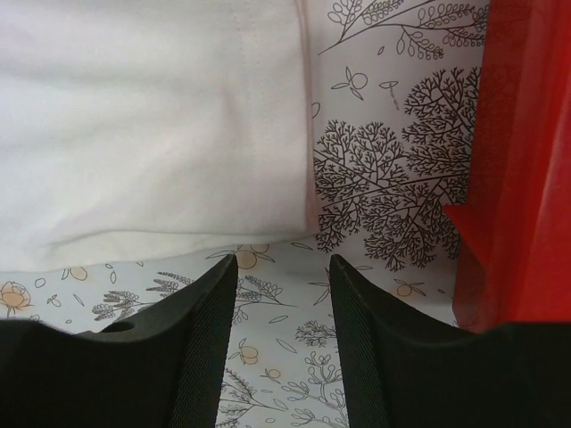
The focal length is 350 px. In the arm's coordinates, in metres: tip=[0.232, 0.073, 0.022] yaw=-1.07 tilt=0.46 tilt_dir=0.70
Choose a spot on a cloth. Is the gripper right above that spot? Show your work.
Cloth: at (155, 129)
Going straight down, the gripper lands at: (286, 247)
Offset right in the picture ≈ -0.054 m
Offset up in the picture ≈ 0.053 m
Picture right, in the arm's axes = (cos(yaw), sin(yaw)) = (cos(-1.07), sin(-1.07)) = (0.480, -0.877)
Picture up, in the arm's axes = (-sin(yaw), cos(yaw)) = (0.877, 0.480)
Move = offset right · picture right + offset up · picture up = -0.054 · (0.480, -0.877) + 0.053 · (0.877, 0.480) = (0.021, 0.073) m
Goal = tip + move = (0.232, 0.073) + (0.021, 0.073) = (0.253, 0.146) m
Distance to move = √(0.021² + 0.073²) = 0.076 m
Lined up (within 0.02 m)? 0.076 ≥ 0.02, so no
